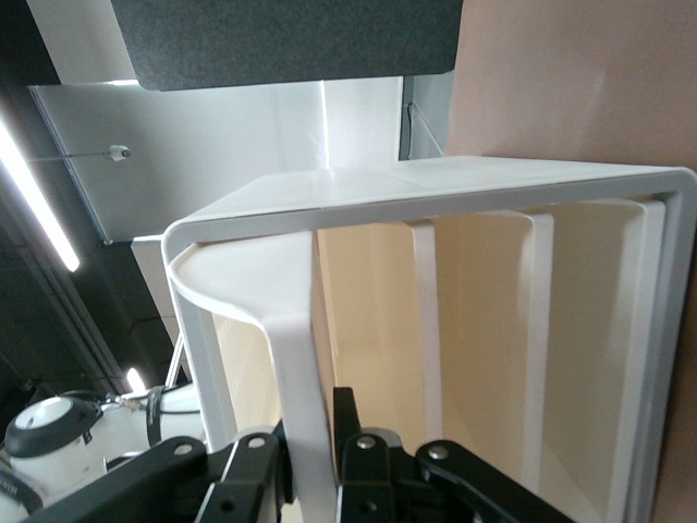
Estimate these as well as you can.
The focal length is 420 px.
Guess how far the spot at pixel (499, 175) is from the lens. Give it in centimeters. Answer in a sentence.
The range from the camera to the spot at pixel (499, 175) is 27.6 centimeters.
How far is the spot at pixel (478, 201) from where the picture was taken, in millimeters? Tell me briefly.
The depth of the spot at pixel (478, 201) is 223 millimeters.
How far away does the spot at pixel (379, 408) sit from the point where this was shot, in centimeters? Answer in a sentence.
The spot at pixel (379, 408) is at a depth of 48.4 centimeters.
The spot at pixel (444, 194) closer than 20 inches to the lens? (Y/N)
Y.
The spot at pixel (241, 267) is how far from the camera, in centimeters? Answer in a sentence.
The camera is separated from the spot at pixel (241, 267) by 17.8 centimeters.
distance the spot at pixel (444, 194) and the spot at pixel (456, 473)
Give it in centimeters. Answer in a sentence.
The segment joining the spot at pixel (444, 194) and the spot at pixel (456, 473) has a length of 15.1 centimeters.
